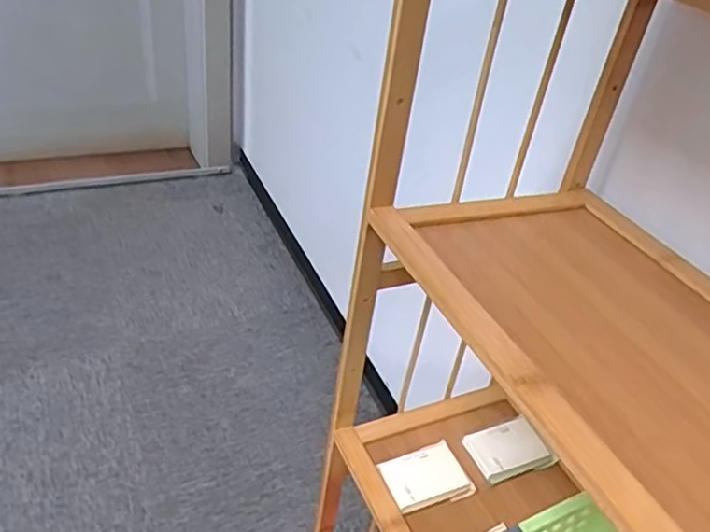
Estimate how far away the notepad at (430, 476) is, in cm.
62.8
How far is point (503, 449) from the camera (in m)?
0.658
